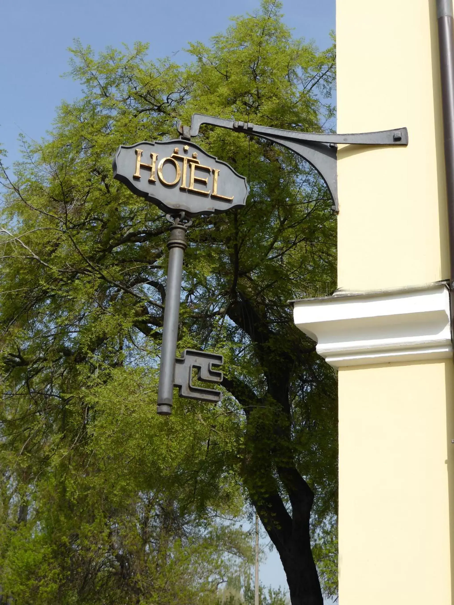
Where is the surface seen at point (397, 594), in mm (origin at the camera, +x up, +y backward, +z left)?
(-1340, -3410, -780)

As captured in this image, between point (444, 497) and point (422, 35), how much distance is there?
273 cm

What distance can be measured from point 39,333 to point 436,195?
10431mm

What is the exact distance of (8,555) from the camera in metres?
16.4

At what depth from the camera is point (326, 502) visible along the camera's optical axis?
43.5 ft

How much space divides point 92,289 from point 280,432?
382 centimetres

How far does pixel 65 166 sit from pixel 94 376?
151 inches

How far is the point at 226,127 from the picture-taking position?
4551mm

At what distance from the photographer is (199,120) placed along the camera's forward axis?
175 inches

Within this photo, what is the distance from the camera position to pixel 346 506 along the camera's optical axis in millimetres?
3676

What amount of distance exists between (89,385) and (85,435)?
39.8 inches

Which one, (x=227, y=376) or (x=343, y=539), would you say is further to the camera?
(x=227, y=376)

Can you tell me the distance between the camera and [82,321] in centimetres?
1340

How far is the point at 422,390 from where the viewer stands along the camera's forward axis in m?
3.70

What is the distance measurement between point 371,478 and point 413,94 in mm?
2266

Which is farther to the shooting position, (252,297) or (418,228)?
(252,297)

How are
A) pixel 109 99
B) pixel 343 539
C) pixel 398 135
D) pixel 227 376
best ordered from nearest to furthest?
pixel 343 539
pixel 398 135
pixel 227 376
pixel 109 99

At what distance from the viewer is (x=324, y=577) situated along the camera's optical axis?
49.2 ft

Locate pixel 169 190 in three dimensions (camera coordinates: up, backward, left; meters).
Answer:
(0.61, -4.04, 0.31)

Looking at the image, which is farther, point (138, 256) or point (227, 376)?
point (138, 256)

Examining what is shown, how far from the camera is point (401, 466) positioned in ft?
11.8

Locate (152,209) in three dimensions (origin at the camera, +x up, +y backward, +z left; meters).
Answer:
(1.51, -12.08, 1.21)

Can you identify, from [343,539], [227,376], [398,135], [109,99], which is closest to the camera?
[343,539]
